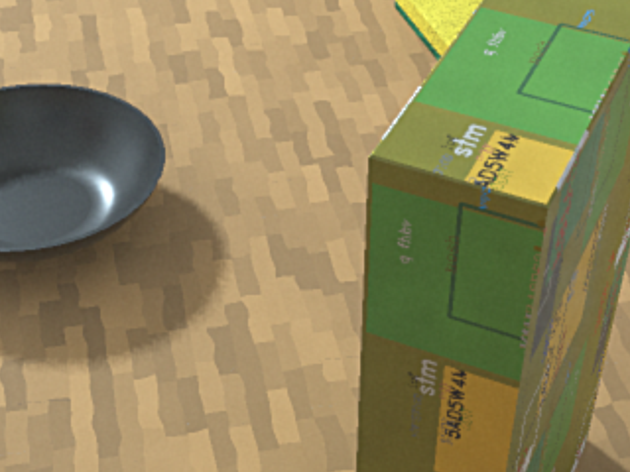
depth reading for the box at (501, 292)	15 inches
depth reading for the point at (48, 256)	30 inches
depth reading for the bowl at (56, 170)	34 inches
